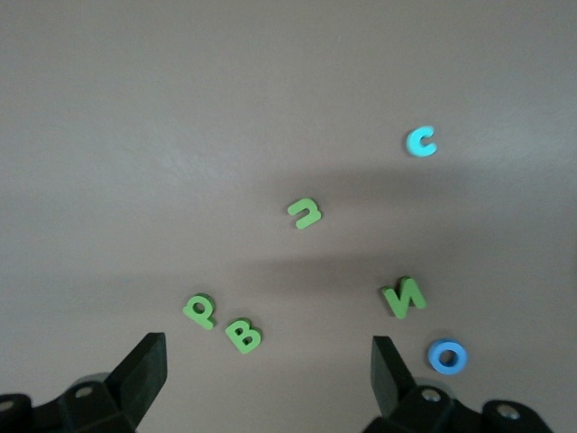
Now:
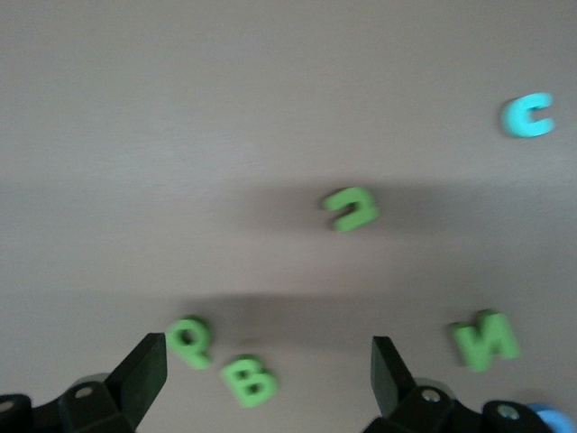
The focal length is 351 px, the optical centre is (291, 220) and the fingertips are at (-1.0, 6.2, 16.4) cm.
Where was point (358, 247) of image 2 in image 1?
[311, 237]
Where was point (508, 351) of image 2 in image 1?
[419, 303]
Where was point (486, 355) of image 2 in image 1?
[404, 307]
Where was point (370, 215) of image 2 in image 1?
[317, 216]
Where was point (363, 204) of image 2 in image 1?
[312, 209]
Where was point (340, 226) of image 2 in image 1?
[298, 225]
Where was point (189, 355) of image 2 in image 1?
[200, 320]
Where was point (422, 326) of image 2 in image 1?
[361, 290]
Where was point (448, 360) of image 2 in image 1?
[380, 313]
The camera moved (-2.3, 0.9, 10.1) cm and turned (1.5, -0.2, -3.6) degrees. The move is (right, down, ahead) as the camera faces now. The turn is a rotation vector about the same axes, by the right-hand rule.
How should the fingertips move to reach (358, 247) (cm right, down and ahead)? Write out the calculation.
In image 1: (311, 237)
Lens distortion: small
With the camera's turn undone = (311, 237) rotated by (-1.5, 0.2, 3.6) degrees = (311, 247)
Shift in x = 311 − 358 = -47 px
Pixels from centre = 311 − 291 = 20 px
Depth = (focal length × move right − pixels from centre × move ahead) ÷ shift = (351 × (-2.3) − 20 × 10.1) ÷ (-47) = (-807.3 − 202) ÷ (-47) = -1009.3 ÷ (-47) = 21.5 cm
Right of the camera = (x − centre x) × depth ÷ focal length = (358 − 291) × 21.5 ÷ 351 = 4.1 cm
Down from the camera = (y − centre y) × depth ÷ focal length = (247 − 220) × 21.5 ÷ 351 = 1.7 cm
From the fingertips = (right, down, depth) − fingertips = (4.1, 1.7, 21.5) − (-1.0, 6.2, 16.4) = (5.1, -4.5, 5.1) cm
If I closed now, would that point be between the fingertips? no
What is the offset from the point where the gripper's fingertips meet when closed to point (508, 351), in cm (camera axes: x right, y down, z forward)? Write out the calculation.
In image 1: (419, 303)
Lens distortion: small
With the camera's turn undone = (419, 303) rotated by (-1.5, 0.2, 3.6) degrees = (415, 321)
Shift in x = 415 − 508 = -93 px
Pixels from centre = 415 − 291 = 124 px
Depth = (focal length × move right − pixels from centre × move ahead) ÷ shift = (351 × (-2.3) − 124 × 10.1) ÷ (-93) = (-807.3 − 1252.4) ÷ (-93) = -2059.7 ÷ (-93) = 22.1 cm
Right of the camera ≈ 13.8 cm
Down from the camera ≈ 8.4 cm
From the fingertips = (right, down, depth) − fingertips = (13.8, 8.4, 22.1) − (-1.0, 6.2, 16.4) = (14.8, 2.2, 5.7) cm
If I closed now, would that point be between the fingertips? no
